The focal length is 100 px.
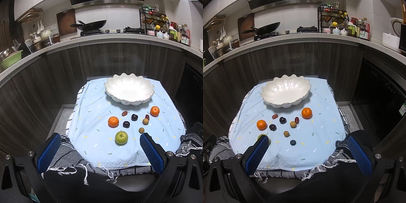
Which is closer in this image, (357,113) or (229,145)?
(229,145)

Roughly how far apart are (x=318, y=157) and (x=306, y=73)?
71.9 centimetres

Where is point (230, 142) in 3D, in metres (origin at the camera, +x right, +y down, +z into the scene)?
(-0.352, 0.186, 0.326)

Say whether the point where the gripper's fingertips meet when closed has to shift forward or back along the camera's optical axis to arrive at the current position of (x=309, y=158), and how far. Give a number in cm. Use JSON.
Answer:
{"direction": "forward", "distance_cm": 16.4}

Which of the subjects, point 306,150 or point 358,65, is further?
point 358,65

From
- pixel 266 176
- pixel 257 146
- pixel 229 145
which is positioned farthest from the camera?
pixel 229 145

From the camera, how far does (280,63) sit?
30.29 inches

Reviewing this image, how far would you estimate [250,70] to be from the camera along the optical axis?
0.784m

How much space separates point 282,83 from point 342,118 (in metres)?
0.432

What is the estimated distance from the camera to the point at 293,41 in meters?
0.653

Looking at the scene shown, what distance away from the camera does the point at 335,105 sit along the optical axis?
0.470 meters

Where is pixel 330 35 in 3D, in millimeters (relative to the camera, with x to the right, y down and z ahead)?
(189, -514, 601)

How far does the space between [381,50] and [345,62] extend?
1.270 ft

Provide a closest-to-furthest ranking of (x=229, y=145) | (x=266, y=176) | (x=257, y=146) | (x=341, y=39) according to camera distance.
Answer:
(x=257, y=146) < (x=266, y=176) < (x=229, y=145) < (x=341, y=39)

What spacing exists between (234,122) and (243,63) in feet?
1.939

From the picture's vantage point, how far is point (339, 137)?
34.2cm

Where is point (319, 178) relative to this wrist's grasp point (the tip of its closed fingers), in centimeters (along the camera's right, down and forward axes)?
(3.1, 15.2, 6.0)

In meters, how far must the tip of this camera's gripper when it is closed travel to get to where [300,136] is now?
0.253

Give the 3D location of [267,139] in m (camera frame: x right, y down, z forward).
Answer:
(-0.045, 0.044, 0.103)

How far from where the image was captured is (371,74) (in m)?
0.614

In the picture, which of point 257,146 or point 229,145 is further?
point 229,145

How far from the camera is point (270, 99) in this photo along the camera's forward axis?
1.754ft

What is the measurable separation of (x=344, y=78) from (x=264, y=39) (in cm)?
81.1

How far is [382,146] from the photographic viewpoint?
0.486m

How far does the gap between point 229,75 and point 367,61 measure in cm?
132.5

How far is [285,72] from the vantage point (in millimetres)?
834

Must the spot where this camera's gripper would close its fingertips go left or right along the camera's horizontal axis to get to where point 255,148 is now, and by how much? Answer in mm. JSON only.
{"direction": "left", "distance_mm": 54}
